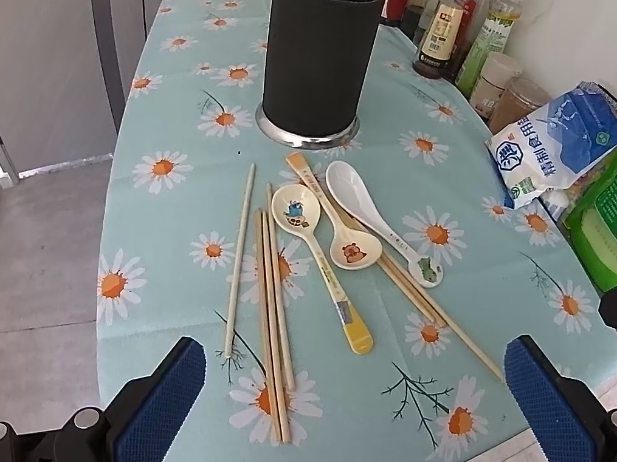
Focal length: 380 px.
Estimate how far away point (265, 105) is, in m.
0.382
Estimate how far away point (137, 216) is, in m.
0.293
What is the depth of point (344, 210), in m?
0.333
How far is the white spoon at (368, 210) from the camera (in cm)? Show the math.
True size ≈ 14.1 cm
Edge pixels: (328, 165), (435, 286)
Size in the image = √((435 - 328)² + (286 - 165)²) = 162 px
Depth = focal length · true size / size in the image = 380 · 14.1 / 162 = 33.1 cm
